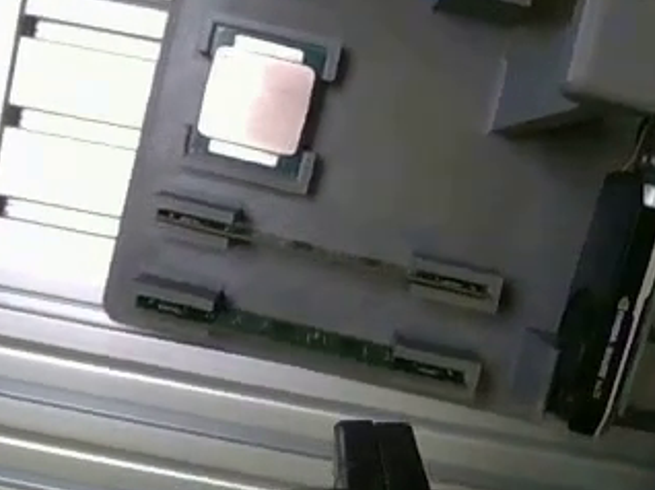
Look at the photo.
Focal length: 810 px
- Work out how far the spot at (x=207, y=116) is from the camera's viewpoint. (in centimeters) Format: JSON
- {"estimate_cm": 32.7}
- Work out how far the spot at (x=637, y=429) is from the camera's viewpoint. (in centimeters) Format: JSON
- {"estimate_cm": 35.7}
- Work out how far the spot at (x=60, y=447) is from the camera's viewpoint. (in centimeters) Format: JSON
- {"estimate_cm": 36.2}
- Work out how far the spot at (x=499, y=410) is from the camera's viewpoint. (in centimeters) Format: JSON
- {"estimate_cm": 35.1}
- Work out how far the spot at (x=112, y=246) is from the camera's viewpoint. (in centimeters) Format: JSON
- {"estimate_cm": 35.2}
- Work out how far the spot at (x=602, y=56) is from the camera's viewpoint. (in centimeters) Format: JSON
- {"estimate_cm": 20.4}
